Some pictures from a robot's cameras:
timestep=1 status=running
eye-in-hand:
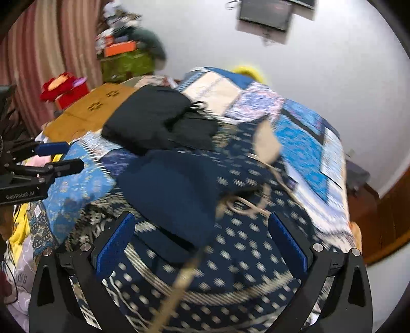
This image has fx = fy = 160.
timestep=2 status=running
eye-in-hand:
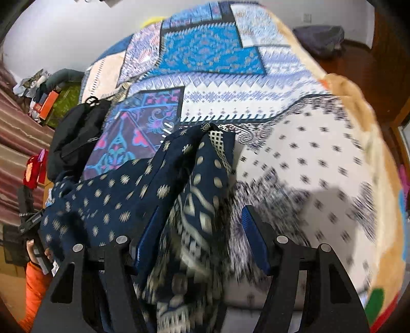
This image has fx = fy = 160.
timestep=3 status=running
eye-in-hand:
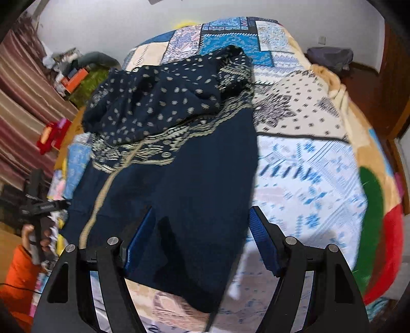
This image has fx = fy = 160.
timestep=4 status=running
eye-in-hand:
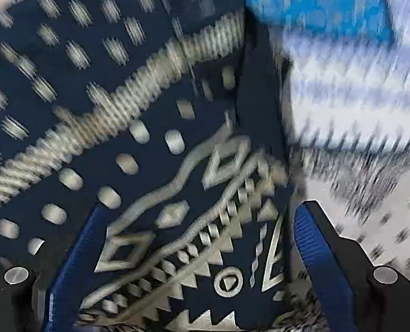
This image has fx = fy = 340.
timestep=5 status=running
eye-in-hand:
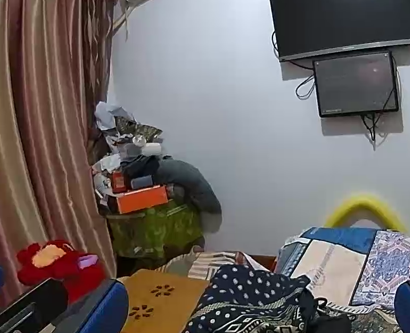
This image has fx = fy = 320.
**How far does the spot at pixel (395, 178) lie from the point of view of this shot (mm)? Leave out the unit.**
1354

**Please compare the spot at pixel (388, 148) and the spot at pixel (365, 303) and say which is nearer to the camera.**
spot at pixel (365, 303)

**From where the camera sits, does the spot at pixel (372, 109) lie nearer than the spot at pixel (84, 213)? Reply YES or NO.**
YES

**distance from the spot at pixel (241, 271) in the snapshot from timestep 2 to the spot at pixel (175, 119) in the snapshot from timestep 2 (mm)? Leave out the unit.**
210

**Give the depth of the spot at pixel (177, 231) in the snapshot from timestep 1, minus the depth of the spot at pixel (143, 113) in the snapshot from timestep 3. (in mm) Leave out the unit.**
-82

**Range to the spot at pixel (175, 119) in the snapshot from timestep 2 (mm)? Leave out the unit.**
227

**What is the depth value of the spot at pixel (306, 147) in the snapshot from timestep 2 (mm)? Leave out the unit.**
117

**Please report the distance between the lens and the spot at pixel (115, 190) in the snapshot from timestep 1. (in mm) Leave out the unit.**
252

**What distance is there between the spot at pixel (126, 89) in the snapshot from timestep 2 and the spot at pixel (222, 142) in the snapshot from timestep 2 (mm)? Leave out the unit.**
255

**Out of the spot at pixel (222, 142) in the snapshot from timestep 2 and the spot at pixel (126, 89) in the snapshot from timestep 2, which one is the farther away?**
spot at pixel (126, 89) in the snapshot from timestep 2

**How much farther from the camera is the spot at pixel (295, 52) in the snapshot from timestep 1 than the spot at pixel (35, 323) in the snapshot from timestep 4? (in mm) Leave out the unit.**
751

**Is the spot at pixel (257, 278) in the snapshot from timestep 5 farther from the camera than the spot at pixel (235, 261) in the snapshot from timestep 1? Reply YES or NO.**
YES

